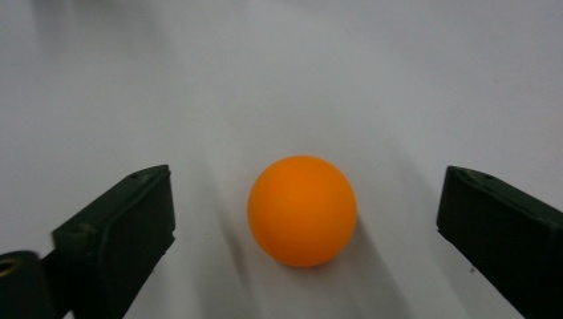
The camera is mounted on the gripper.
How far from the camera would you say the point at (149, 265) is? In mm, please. Roughly 74 millimeters.
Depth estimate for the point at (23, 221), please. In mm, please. Roughly 118 millimeters.
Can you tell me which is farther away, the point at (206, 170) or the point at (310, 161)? The point at (206, 170).
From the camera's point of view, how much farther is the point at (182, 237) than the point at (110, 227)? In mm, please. Roughly 59 millimeters.
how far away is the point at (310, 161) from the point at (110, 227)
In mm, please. Roughly 62 millimeters.
